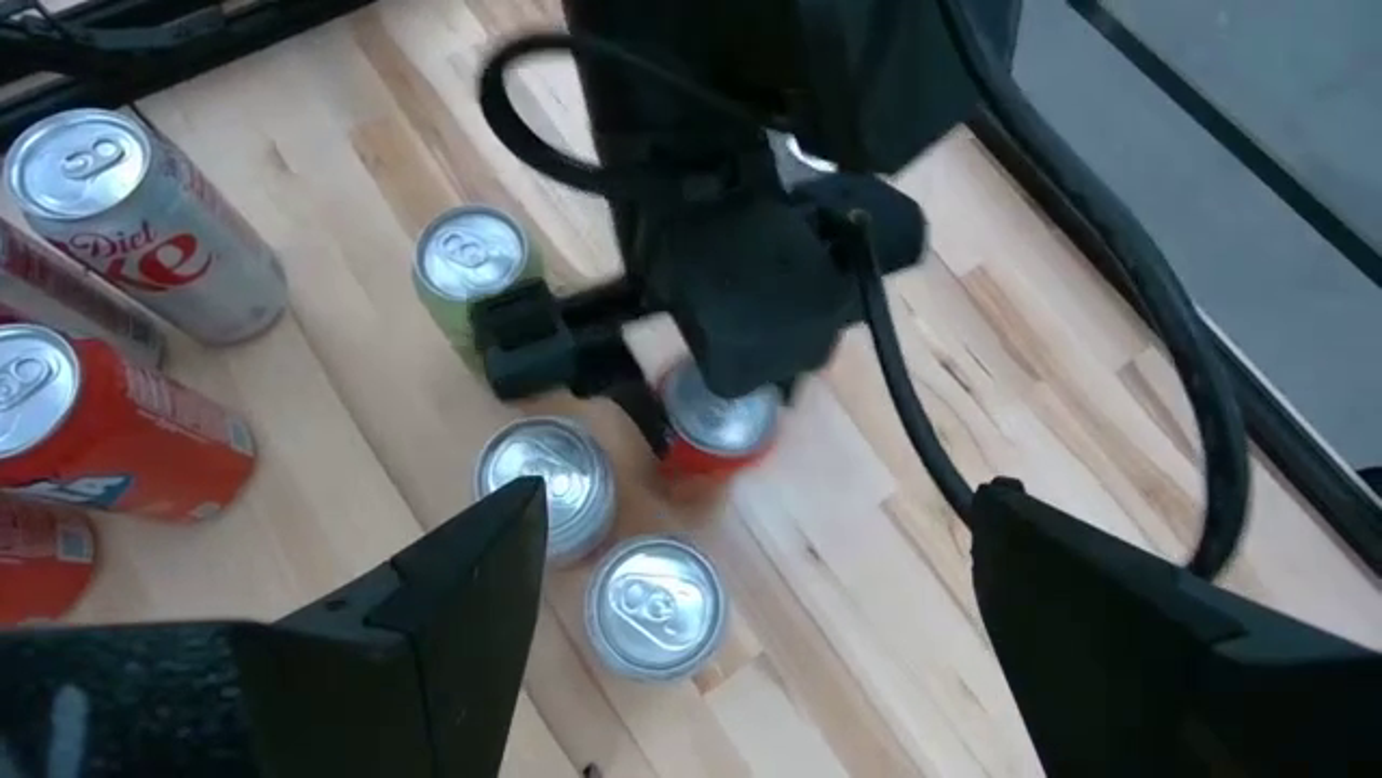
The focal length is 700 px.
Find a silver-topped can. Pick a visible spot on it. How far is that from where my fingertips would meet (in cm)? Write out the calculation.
Where the fingertips would meet: pixel (769, 510), depth ≈ 10.9 cm
Silver-topped can: pixel (655, 593), depth ≈ 29.9 cm
Ahead = object depth - fingertip depth = 29.9 - 10.9 = 19.0 cm
Right of the fingertips ≈ -3.1 cm
Down from the fingertips ≈ 6.8 cm
Straight-line distance = sqrt(ahead^2 + right^2 + down^2) = sqrt(19.0^2 + (-3.1)^2 + 6.8^2) = 20.4 cm
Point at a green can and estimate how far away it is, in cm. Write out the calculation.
Pixel: (478, 258)
Edges: (439, 324), (506, 215)
Size in pixels = sqrt((506 - 439)^2 + (324 - 215)^2) = 128 px
Real size ≈ 6.5 cm
Depth = focal length * real size / size in pixels = 700 * 6.5 / 128 = 35.5 cm
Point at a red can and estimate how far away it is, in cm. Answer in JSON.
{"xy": [46, 530], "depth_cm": 32.3}
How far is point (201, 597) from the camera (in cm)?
35.2
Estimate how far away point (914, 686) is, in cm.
41.0
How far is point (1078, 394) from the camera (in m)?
0.479
